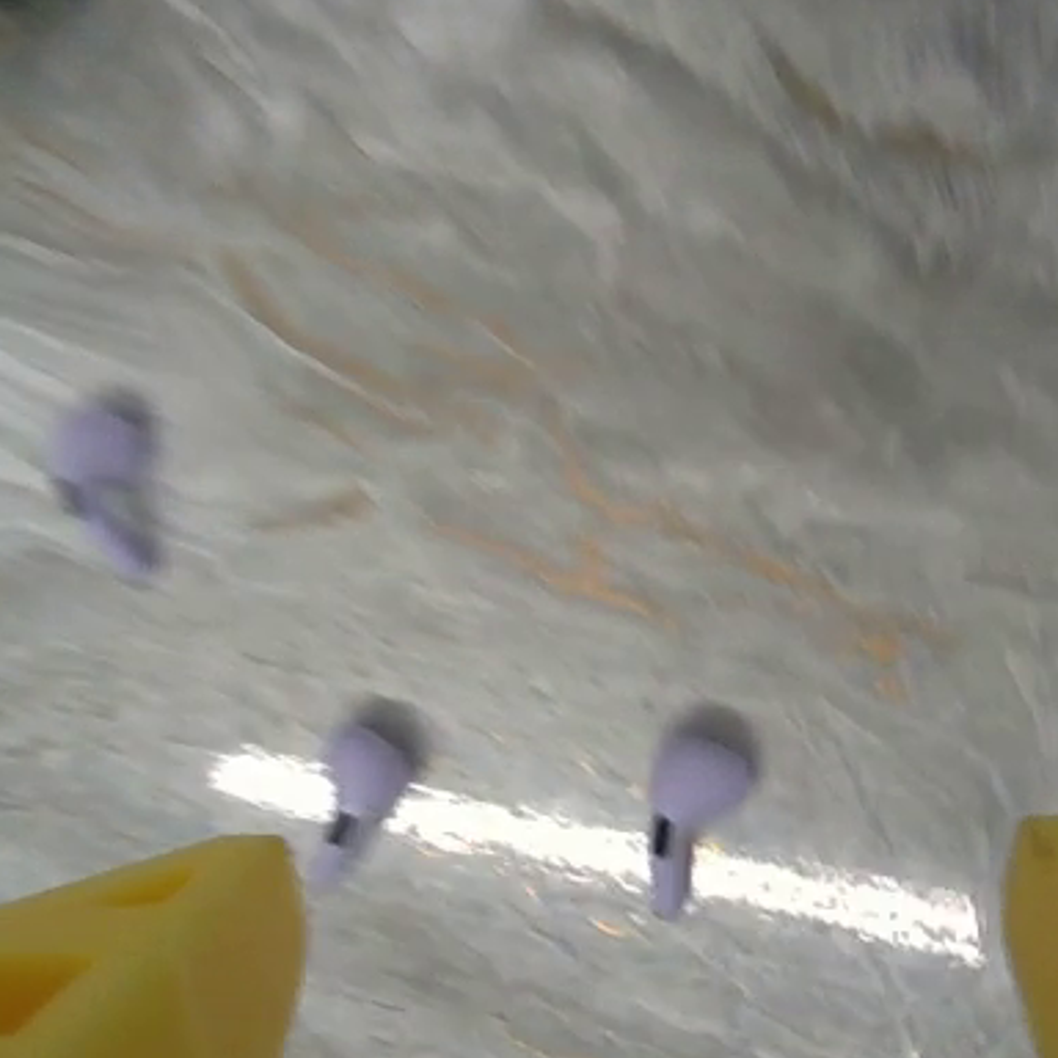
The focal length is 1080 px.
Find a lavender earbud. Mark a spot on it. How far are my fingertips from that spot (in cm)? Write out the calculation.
Where the fingertips would meet: pixel (653, 876), depth ≈ 9.4 cm
Lavender earbud: pixel (106, 442), depth ≈ 19.7 cm
Forward = object depth - fingertip depth = 19.7 - 9.4 = 10.3 cm
Right of the fingertips ≈ -10.0 cm
Down from the fingertips ≈ -4.0 cm
Distance = sqrt(forward^2 + right^2 + down^2) = sqrt(10.3^2 + (-10.0)^2 + (-4.0)^2) = 14.9 cm
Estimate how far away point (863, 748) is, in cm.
17.9
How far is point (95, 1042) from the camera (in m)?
0.062
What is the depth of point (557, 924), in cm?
19.3
